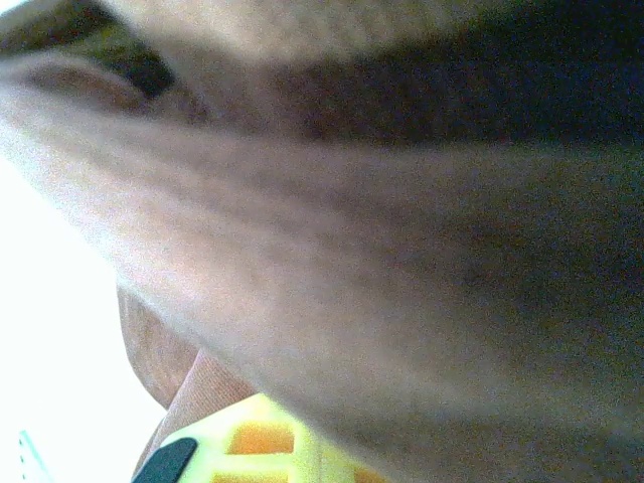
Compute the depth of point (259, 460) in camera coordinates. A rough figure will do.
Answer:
6 cm
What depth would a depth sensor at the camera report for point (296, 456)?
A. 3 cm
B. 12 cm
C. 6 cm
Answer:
C
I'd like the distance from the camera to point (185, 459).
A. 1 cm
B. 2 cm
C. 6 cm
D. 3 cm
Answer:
C
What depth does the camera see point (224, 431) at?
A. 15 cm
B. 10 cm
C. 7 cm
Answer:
C
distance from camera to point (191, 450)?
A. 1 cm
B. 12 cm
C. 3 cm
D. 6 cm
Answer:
D
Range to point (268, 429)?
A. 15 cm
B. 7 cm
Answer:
B
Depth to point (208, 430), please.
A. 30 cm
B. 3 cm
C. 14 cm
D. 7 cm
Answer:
D
